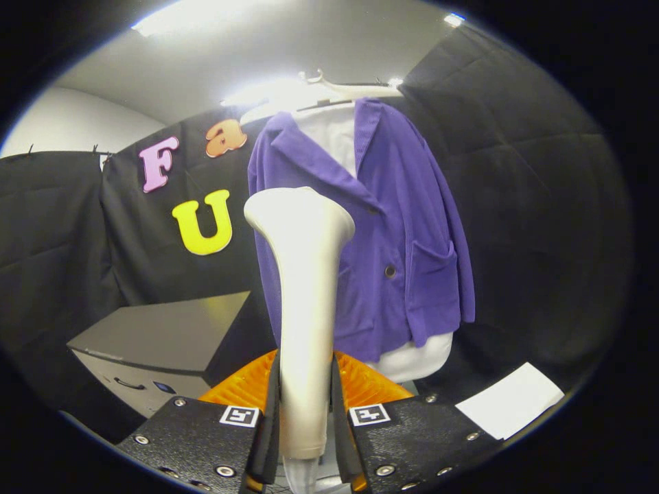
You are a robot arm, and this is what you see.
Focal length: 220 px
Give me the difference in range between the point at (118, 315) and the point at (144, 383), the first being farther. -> 0.205 m
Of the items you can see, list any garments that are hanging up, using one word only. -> Jacket
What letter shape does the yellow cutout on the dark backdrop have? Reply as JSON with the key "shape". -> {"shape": "U"}
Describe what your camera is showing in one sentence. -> A gripper with orange parts and square markers holds a pale, elongated object in front of hanging clothing, with colourful cutouts on a black backdrop, a dark box on the left and a white sheet on the right.
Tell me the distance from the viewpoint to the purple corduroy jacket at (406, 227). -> 0.374 m
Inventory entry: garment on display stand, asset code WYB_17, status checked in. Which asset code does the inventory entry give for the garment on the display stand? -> The asset code is WYB_17.
